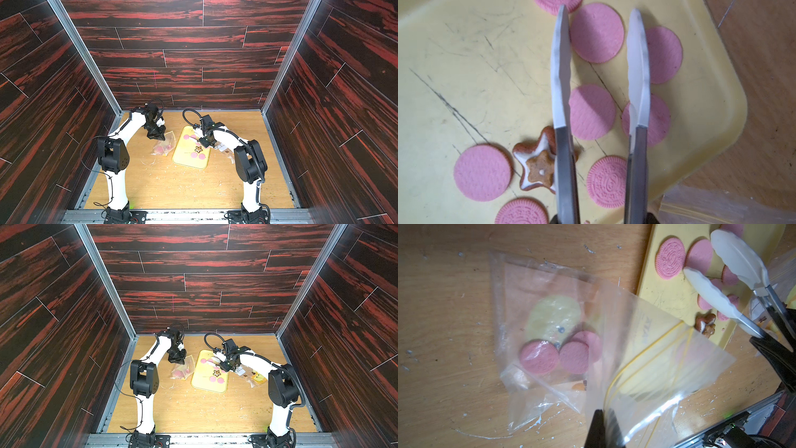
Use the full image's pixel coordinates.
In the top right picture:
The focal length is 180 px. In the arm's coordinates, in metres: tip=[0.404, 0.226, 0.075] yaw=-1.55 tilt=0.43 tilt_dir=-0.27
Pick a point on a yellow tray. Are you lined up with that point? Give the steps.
Yellow tray: at (423, 73)
Spot straight below the gripper: (590, 180)
Offset right in the picture ≈ -0.128 m
Offset up in the picture ≈ 0.082 m
Picture right, in the arm's axes = (cos(yaw), sin(yaw)) = (cos(-1.55), sin(-1.55)) = (0.021, -1.000)
Picture up, in the arm's axes = (-sin(yaw), cos(yaw)) = (1.000, 0.021)
Move = offset right × picture right + offset up × picture up = -0.128 × (0.021, -1.000) + 0.082 × (1.000, 0.021) = (0.079, 0.130) m
Target = tip + move = (0.404, 0.226) + (0.079, 0.130) = (0.483, 0.356) m
Length of the move = √(0.079² + 0.130²) = 0.152 m
Lined up (within 0.02 m)? 0.152 ≥ 0.02, so no
